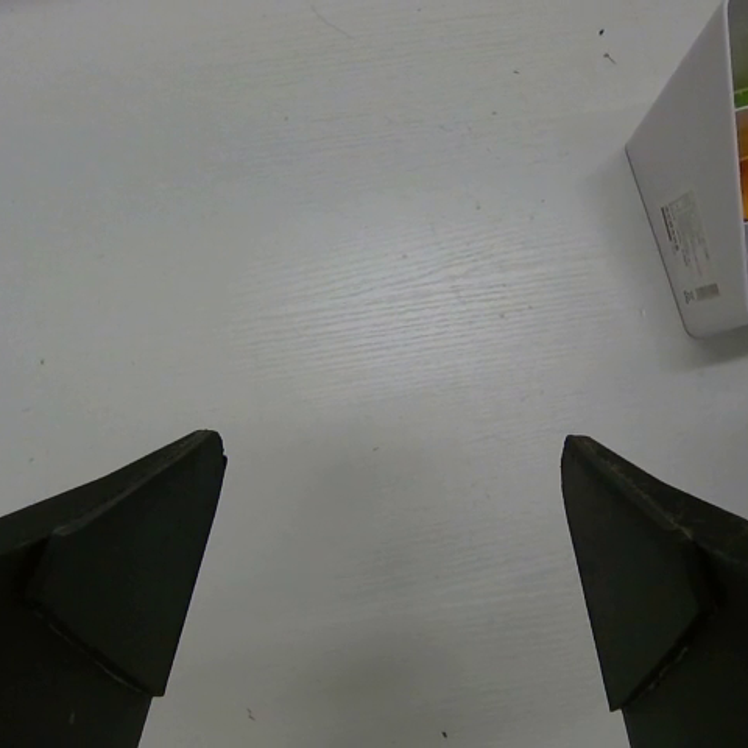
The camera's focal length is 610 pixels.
1. Camera-to-label @ (683,225) range, in inches? A rough figure will do. Answer in a sentence.
The camera is 14 inches from the label @ (683,225).
2. Relative to the hand, does the label @ (683,225) fall on the left or right? Tell me briefly.
Looks like right.
